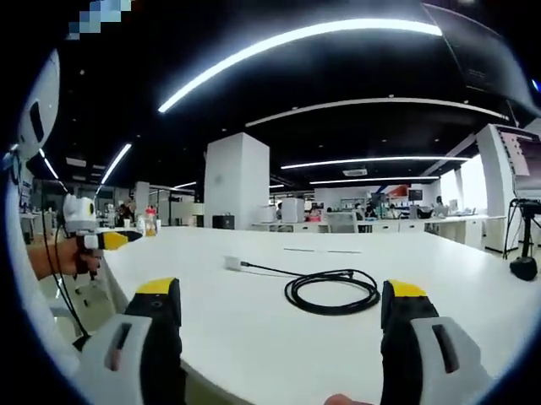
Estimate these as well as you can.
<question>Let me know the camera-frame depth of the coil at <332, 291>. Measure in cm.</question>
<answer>27.8 cm</answer>
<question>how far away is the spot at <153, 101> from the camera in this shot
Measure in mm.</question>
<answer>2038 mm</answer>
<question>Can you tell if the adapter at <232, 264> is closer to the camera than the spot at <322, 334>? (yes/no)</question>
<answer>no</answer>
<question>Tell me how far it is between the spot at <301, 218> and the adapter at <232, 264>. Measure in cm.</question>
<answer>263.4 cm</answer>
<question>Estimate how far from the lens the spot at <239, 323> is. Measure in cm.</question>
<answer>18.3 cm</answer>
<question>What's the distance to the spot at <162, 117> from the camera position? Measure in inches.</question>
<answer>101.8 in</answer>
